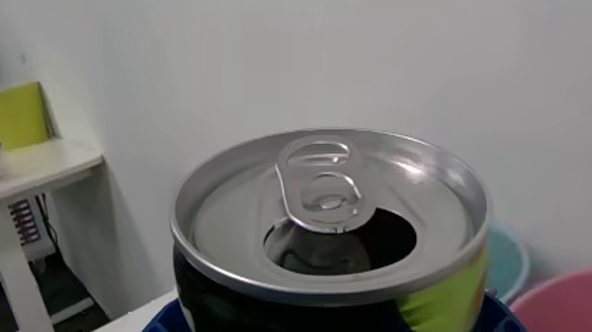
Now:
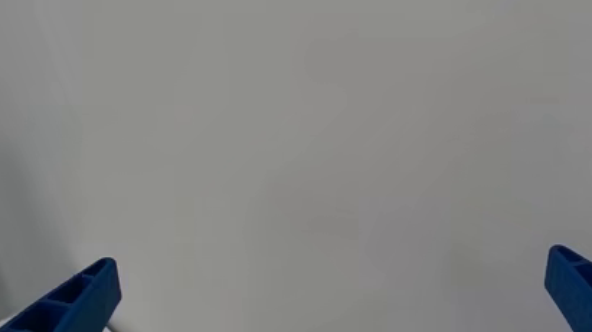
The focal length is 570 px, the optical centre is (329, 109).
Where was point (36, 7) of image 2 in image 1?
[209, 61]
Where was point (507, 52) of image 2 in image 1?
[453, 31]
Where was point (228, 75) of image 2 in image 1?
[334, 73]
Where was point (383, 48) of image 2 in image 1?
[406, 41]
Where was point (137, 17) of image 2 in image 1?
[279, 53]
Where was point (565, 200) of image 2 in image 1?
[486, 91]
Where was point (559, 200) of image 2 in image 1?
[484, 91]
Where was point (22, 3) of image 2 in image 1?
[198, 61]
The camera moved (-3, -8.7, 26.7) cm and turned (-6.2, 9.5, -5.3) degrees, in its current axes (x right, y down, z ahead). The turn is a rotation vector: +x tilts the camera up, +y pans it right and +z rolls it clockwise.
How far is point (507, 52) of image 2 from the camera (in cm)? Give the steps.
Same point in image 1: (453, 31)
Lens distortion: small
Corrected for the turn = (453, 31) rotated by (6.2, -9.5, 5.3) degrees = (368, -23)
Disparity in x = 368 − 507 = -139 px
Pixels from centre = 368 − 329 = 39 px
Depth = (focal length × move right − pixels from centre × move ahead) / disparity = (570 × (-3) − 39 × 26.7) / (-139) = (-1710 − 1041.3) / (-139) = -2751.3 / (-139) = 19.8 cm
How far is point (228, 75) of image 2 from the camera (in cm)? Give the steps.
Same point in image 1: (334, 73)
Lens distortion: small
Corrected for the turn = (334, 73) rotated by (6.2, -9.5, 5.3) degrees = (245, 6)
Disparity in y = 6 − 75 = -69 px
Pixels from centre = 6 − 109 = -103 px
Depth = (focal length × move down − pixels from centre × move ahead) / disparity = (570 × (-8.7) − (-103) × 26.7) / (-69) = (-4959 − (-2750.1)) / (-69) = -2208.9 / (-69) = 32.0 cm
